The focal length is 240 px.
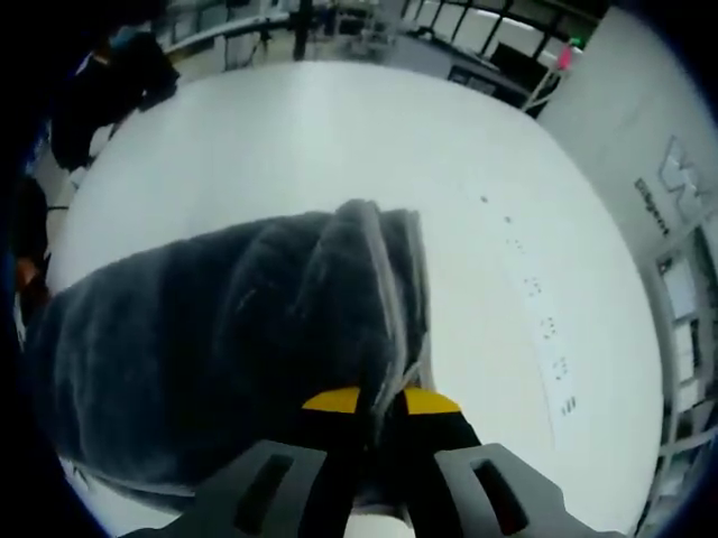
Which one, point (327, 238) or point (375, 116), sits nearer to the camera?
point (327, 238)

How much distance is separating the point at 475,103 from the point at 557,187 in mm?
281

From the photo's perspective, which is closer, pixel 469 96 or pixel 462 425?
pixel 462 425

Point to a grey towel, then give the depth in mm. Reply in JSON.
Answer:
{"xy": [223, 336], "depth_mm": 107}

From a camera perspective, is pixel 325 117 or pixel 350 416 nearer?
pixel 350 416

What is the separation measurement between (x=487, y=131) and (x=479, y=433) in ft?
1.453

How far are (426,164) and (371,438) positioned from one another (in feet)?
0.794

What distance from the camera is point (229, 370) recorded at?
10.1 centimetres

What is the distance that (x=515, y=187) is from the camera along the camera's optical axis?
25.9 centimetres

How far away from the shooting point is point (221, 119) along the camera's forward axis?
20.0cm

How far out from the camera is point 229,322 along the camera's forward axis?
0.364 feet

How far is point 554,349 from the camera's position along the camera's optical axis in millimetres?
167

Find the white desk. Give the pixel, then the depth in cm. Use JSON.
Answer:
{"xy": [337, 135], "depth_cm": 21.6}

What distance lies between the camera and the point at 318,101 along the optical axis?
0.248 metres

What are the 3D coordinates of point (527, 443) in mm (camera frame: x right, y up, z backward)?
(122, -129, -125)

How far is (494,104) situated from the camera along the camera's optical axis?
1.530 feet

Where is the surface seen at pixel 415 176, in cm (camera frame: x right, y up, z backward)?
(4.1, 10.0, -21.1)

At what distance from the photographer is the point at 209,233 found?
135 millimetres

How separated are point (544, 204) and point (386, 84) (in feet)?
1.122
